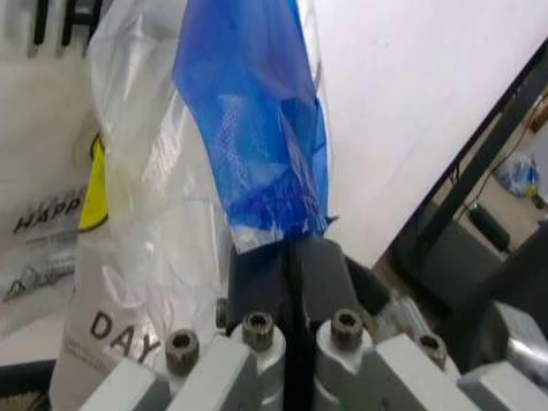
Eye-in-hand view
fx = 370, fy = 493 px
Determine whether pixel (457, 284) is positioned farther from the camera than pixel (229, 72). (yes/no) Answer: Yes
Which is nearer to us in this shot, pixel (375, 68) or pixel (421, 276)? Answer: pixel (375, 68)
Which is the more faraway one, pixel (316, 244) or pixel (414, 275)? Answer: pixel (414, 275)
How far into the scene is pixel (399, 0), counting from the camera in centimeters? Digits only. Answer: 39.3
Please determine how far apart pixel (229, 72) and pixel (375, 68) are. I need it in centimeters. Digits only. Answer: 35.5
